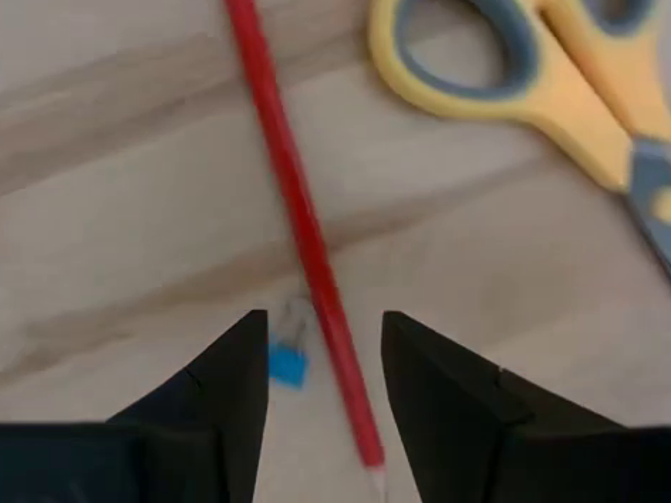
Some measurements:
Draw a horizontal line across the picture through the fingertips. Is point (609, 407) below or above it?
Below.
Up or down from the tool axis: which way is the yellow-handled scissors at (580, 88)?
up
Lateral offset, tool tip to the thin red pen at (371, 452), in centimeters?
2 right
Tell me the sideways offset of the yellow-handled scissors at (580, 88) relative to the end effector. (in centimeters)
7 right
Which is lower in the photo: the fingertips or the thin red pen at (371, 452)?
The thin red pen at (371, 452).
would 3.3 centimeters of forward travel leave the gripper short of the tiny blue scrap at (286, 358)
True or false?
False.
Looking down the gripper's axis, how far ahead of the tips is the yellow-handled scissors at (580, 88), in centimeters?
3
